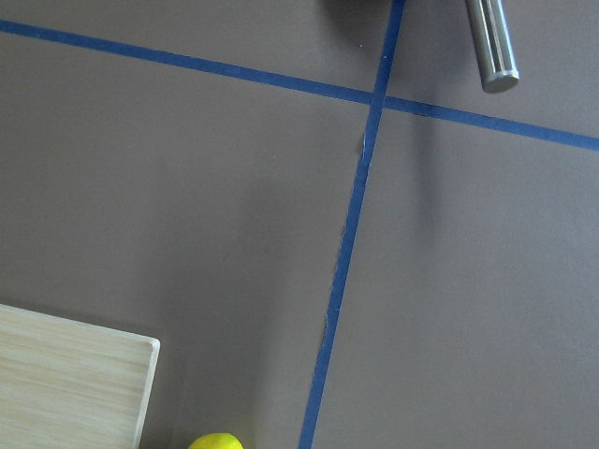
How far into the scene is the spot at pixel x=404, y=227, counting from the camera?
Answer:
35.3 centimeters
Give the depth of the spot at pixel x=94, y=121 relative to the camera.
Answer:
36.4 centimeters
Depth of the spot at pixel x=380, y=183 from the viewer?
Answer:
35.5 centimeters
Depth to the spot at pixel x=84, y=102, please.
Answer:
36.5 centimeters
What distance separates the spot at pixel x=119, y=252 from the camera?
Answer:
35.6 centimeters
